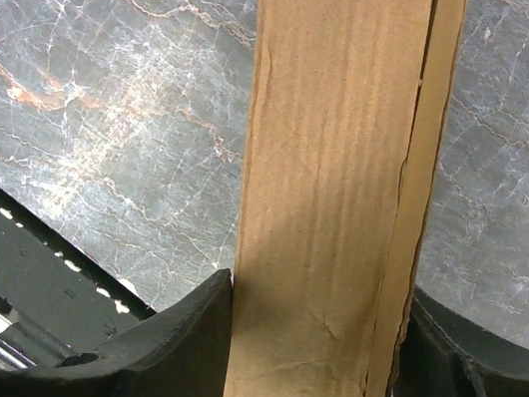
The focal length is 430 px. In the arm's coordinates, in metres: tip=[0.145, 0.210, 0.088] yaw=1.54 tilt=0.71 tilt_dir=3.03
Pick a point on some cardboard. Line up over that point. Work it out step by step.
Cardboard: pixel (356, 45)
Spot straight below the gripper: (307, 277)
Gap right in the image ≈ 0.013 m
Gap up in the image ≈ 0.072 m
Image right, in the arm's axes = (cos(yaw), sin(yaw)) = (cos(1.54), sin(1.54)) = (0.031, 1.000)
Image up, in the arm's axes = (-sin(yaw), cos(yaw)) = (-1.000, 0.031)
Move = gap right × image right + gap up × image up = 0.013 × (0.031, 1.000) + 0.072 × (-1.000, 0.031) = (-0.072, 0.015) m
Target = tip + move = (0.145, 0.210) + (-0.072, 0.015) = (0.073, 0.225) m
Length of the move = √((-0.072)² + 0.015²) = 0.074 m
Lined up already (within 0.02 m)? 0.074 ≥ 0.02, so no
